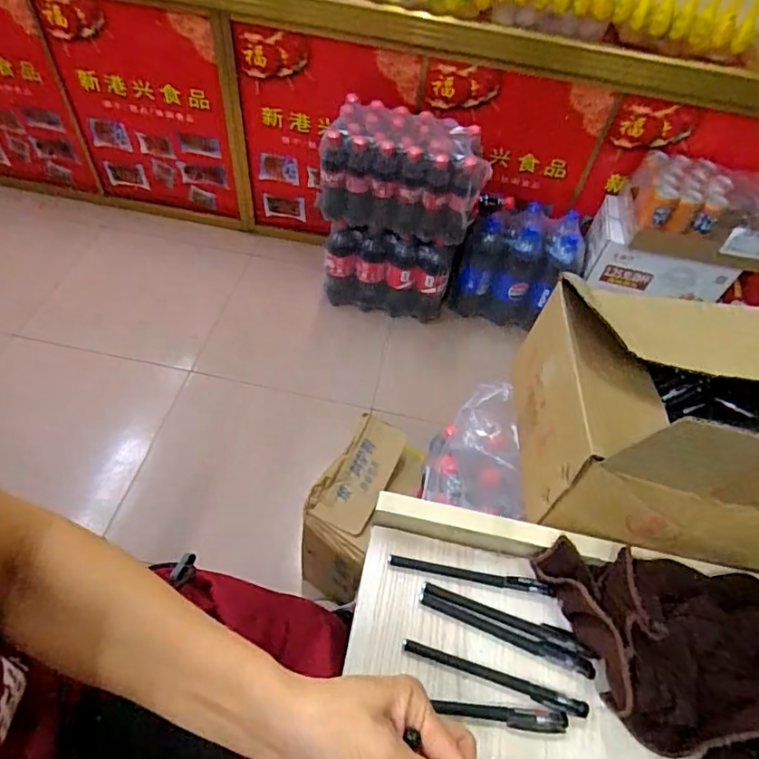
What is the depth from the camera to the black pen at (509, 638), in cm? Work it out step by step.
Opposite edges: (420, 597), (595, 671)
Physical size across the line of sight ≈ 15.2 cm
Size in the image = √((595 − 420)² + (671 − 597)²) = 190 px
Focal length ≈ 520 px
Depth = focal length × physical size / size in the image = 520 × 15.2 / 190 = 41.6 cm
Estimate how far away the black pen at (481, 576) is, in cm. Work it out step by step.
Opposite edges: (388, 562), (554, 590)
Physical size across the line of sight ≈ 14.4 cm
Size in the image = √((554 − 388)² + (590 − 562)²) = 168 px
Depth = focal length × physical size / size in the image = 520 × 14.4 / 168 = 44.6 cm
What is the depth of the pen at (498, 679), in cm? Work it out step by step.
Opposite edges: (404, 643), (588, 713)
Physical size across the line of sight ≈ 15.1 cm
Size in the image = √((588 − 404)² + (713 − 643)²) = 197 px
Depth = focal length × physical size / size in the image = 520 × 15.1 / 197 = 39.9 cm
